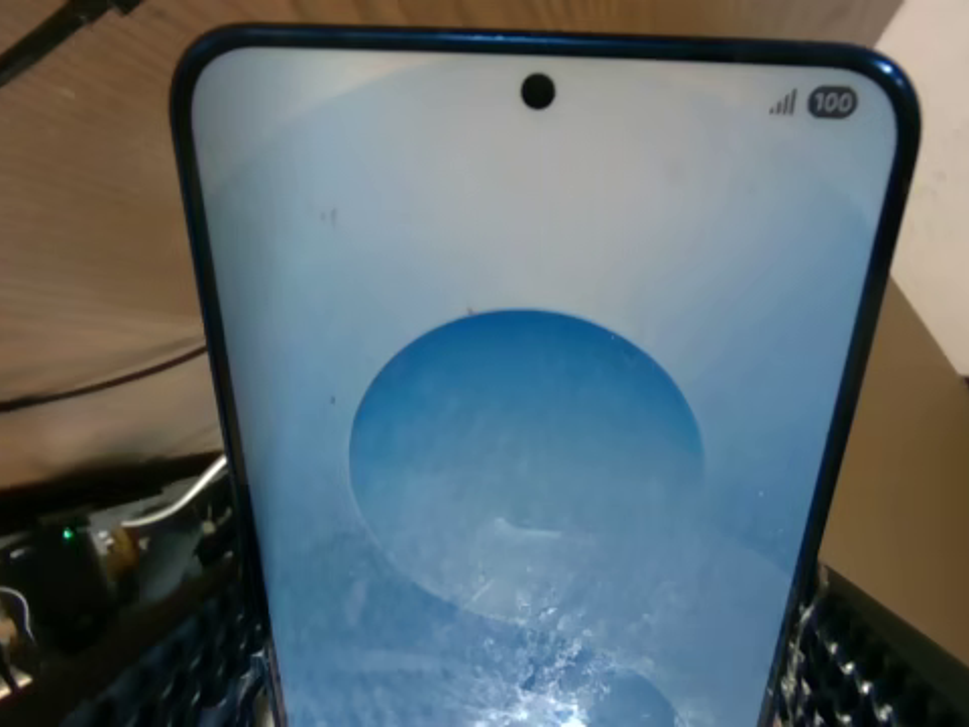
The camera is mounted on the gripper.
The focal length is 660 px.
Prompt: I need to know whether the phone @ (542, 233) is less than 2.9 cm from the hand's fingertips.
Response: No.

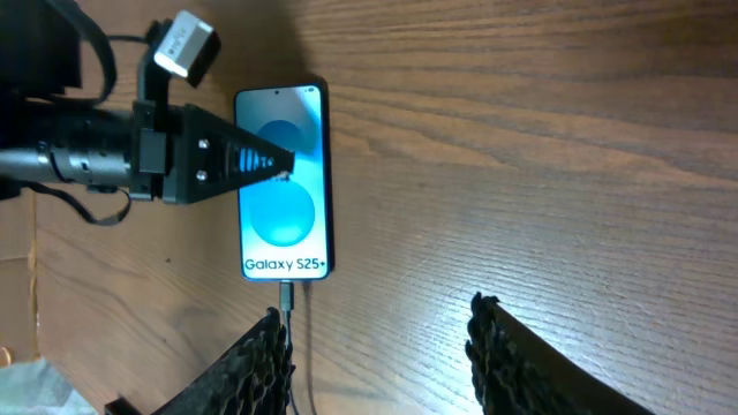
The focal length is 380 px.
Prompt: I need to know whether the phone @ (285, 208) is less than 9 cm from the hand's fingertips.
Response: No.

